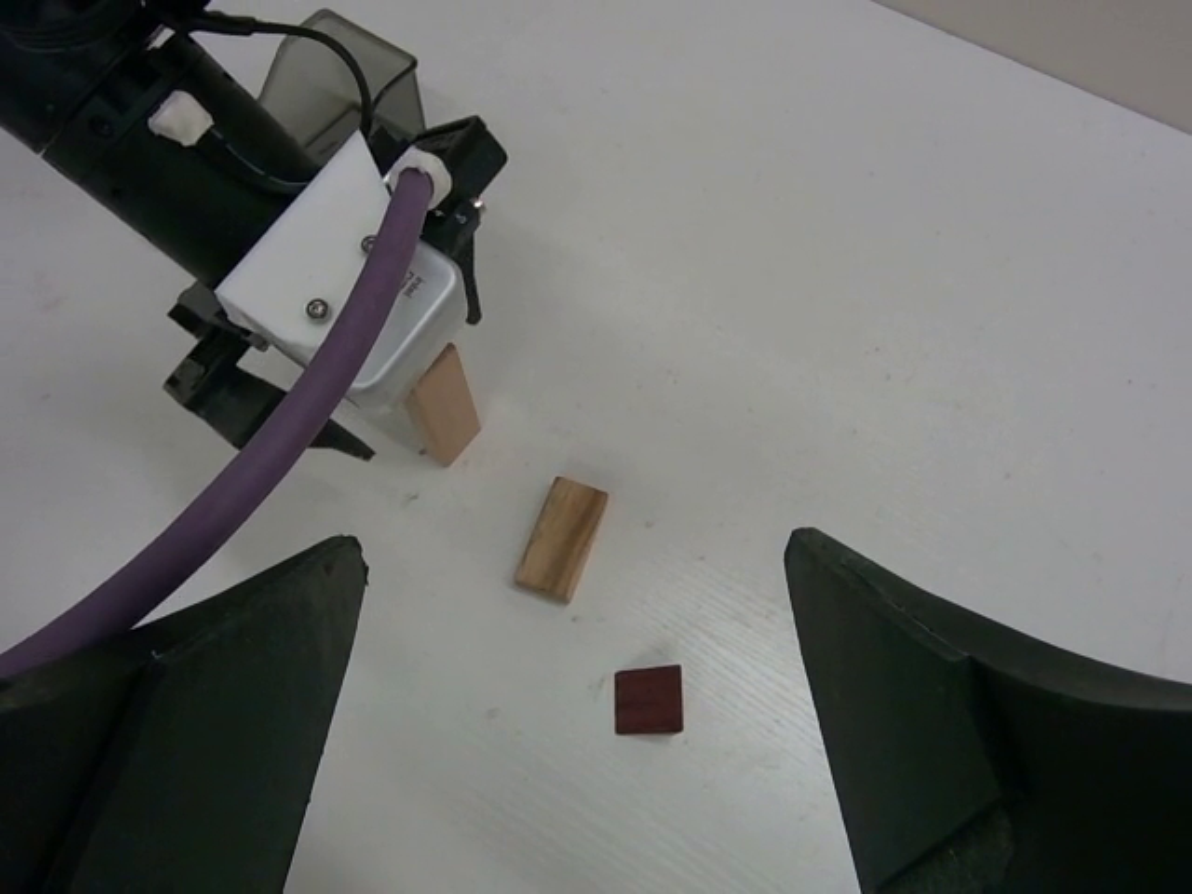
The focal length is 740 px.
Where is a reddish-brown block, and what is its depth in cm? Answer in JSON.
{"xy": [647, 701], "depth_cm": 34.8}
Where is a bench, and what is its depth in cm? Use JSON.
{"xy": [932, 282], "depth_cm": 45.7}
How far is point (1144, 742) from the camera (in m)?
0.051
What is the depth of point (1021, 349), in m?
0.439
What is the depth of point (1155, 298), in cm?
45.6
